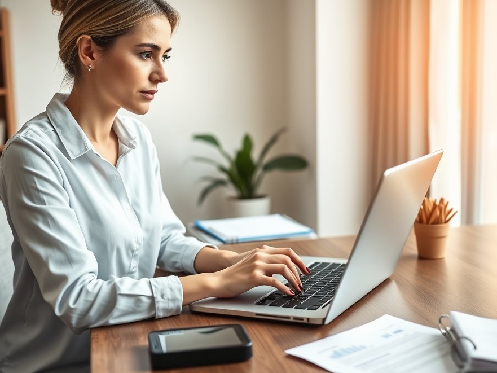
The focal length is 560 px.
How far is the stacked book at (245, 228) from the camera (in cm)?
169.6
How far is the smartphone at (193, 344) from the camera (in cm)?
77.1
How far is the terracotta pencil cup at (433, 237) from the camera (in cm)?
126.9
